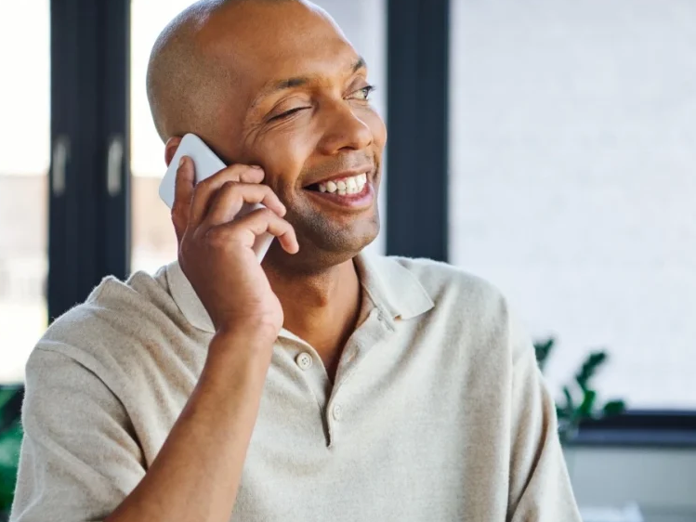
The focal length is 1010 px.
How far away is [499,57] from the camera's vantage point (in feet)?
10.1

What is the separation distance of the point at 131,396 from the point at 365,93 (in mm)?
492

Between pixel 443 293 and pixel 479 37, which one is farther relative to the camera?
pixel 479 37

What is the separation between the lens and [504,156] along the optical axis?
122 inches

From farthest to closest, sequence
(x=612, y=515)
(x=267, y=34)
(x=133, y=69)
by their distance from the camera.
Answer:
(x=133, y=69), (x=612, y=515), (x=267, y=34)

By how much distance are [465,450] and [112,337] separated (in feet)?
1.53

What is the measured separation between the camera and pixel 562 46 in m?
3.06

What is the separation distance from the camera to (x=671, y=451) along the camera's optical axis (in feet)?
9.26

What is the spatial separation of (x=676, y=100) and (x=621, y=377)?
866mm

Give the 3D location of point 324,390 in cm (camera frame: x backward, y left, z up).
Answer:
(-125, 3, -16)

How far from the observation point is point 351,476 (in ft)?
4.01

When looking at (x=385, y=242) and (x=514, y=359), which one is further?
(x=385, y=242)

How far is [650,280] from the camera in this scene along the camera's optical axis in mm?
3061

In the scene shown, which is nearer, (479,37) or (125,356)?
(125,356)

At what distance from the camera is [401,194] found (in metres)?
2.98

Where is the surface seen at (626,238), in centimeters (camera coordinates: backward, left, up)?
(-306, -85, 7)

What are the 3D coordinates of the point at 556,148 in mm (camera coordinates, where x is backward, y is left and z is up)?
(-3057, -636, 345)

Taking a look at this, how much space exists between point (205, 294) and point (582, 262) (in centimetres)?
216

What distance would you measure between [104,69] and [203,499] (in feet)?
7.42

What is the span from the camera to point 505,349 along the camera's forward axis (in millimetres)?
1346

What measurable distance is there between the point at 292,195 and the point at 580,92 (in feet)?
6.65

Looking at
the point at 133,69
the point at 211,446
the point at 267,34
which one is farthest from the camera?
the point at 133,69

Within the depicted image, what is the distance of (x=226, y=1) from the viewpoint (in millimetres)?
1235
